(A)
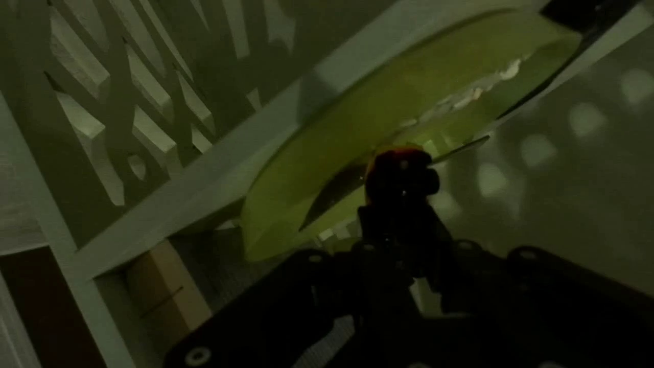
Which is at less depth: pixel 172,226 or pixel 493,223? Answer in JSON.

{"result": "pixel 172,226"}

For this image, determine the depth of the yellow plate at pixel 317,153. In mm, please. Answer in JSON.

{"result_mm": 135}

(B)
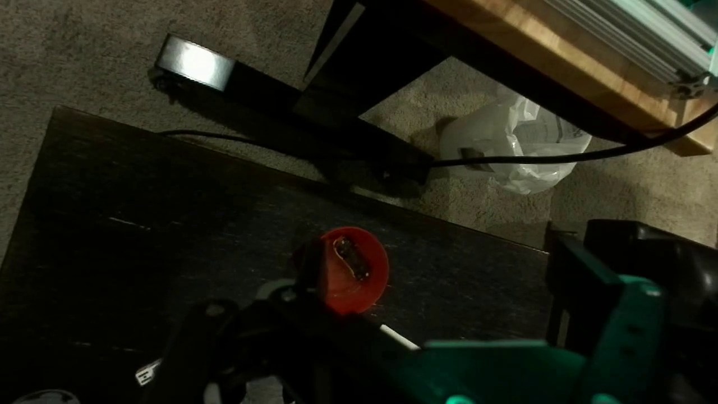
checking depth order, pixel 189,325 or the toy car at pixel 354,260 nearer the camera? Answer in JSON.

{"result": "pixel 189,325"}

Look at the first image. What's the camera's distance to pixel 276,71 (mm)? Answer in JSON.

{"result_mm": 391}

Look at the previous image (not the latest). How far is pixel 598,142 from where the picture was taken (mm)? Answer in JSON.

{"result_mm": 307}

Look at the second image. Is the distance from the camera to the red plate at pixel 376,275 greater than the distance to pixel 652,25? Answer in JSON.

{"result": true}

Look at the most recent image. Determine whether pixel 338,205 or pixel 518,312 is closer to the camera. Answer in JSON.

{"result": "pixel 338,205"}

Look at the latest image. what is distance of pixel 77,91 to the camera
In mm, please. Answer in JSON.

{"result_mm": 867}

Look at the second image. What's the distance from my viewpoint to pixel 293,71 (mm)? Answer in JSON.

{"result_mm": 1012}

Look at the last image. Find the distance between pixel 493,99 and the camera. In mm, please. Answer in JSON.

{"result_mm": 1171}

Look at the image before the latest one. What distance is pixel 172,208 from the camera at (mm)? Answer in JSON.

{"result_mm": 136}

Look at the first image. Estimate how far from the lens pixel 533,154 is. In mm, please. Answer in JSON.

{"result_mm": 321}

